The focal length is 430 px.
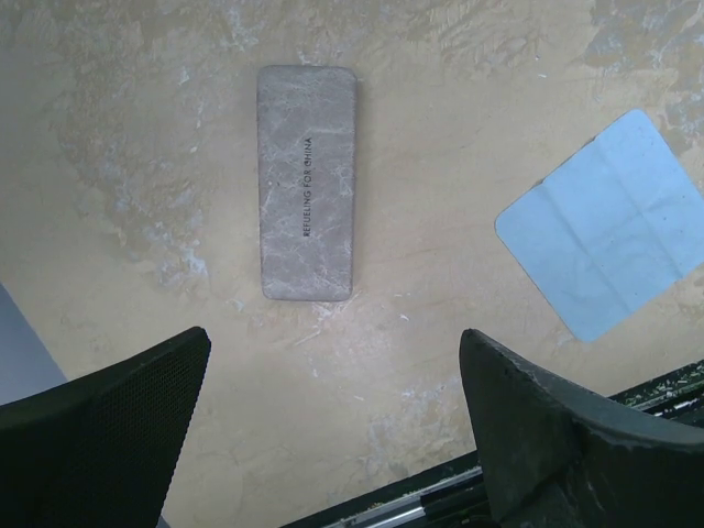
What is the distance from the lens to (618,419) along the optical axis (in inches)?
3.00

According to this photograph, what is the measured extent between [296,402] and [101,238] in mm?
208

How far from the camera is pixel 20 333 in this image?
35.3 centimetres

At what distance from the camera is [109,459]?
8.8 centimetres

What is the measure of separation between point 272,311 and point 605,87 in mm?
305

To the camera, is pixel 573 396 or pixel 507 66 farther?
pixel 507 66

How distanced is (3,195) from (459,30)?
367 millimetres

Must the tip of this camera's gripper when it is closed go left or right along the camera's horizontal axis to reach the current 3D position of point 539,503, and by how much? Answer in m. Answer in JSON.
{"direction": "right", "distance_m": 0.046}

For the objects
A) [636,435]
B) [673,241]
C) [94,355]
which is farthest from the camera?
[94,355]

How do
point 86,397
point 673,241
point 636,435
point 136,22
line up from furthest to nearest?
point 673,241, point 136,22, point 86,397, point 636,435

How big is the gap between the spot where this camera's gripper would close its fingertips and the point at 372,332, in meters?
0.21

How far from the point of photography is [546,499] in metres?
0.09

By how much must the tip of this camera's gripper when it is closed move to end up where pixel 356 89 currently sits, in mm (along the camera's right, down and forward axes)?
(8, -143, 135)

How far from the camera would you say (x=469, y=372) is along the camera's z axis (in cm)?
13.7

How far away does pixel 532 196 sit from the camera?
0.33 meters

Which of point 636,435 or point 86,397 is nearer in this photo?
point 636,435

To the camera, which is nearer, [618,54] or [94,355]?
[618,54]

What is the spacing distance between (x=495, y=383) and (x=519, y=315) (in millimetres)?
257

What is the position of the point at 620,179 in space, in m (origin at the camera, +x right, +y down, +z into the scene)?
(0.202, -0.067, 0.325)

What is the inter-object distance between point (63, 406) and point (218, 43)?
29.5cm

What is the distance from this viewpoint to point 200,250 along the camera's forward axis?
0.34m

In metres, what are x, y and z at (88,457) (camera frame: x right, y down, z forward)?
(-0.052, 0.036, 0.081)

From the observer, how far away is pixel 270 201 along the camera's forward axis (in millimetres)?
296

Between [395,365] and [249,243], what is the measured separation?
6.20 inches

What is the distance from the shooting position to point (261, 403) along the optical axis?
1.218 ft

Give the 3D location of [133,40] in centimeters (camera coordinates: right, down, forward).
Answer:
(-16.1, -16.4, 30.4)

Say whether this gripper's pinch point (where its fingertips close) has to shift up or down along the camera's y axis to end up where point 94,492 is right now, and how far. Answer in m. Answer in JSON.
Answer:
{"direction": "down", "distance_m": 0.019}
